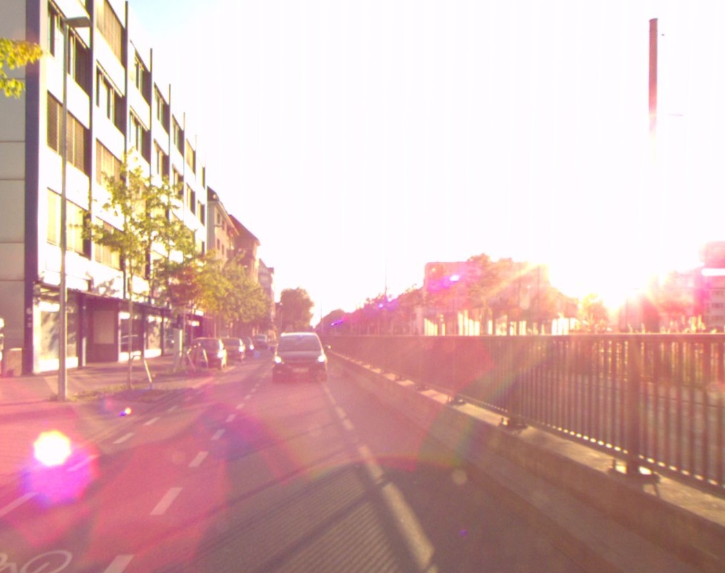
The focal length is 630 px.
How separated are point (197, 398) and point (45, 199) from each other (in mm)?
9127

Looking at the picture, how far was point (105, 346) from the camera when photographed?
29.5 metres

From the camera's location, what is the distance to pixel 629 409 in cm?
458

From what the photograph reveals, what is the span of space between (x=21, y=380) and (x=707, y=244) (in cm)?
1976

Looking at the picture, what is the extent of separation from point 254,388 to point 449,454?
11.9 meters

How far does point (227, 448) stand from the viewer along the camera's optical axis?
898 cm

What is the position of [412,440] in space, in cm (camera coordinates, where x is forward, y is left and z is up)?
(947, -68, -234)

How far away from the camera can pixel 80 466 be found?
25.8 feet

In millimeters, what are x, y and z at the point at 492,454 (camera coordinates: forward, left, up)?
(7049, -1388, -1869)

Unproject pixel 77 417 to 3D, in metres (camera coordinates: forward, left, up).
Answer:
(11.63, 5.67, -2.57)

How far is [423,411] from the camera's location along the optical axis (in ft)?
35.3

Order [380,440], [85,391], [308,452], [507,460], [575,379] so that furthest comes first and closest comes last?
1. [85,391]
2. [380,440]
3. [308,452]
4. [507,460]
5. [575,379]

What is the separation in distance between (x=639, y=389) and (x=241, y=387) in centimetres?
1591

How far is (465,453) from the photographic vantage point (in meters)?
7.72

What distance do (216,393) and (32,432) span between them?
7917 millimetres

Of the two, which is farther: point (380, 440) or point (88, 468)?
point (380, 440)

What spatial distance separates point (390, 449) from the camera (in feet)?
28.6

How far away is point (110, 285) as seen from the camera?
2734 centimetres

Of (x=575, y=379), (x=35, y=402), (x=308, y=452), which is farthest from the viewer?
(x=35, y=402)

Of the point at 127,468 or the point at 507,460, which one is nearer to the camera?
the point at 507,460

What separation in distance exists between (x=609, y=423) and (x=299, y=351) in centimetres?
1738

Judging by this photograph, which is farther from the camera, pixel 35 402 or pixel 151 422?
pixel 35 402

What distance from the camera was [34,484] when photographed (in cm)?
693
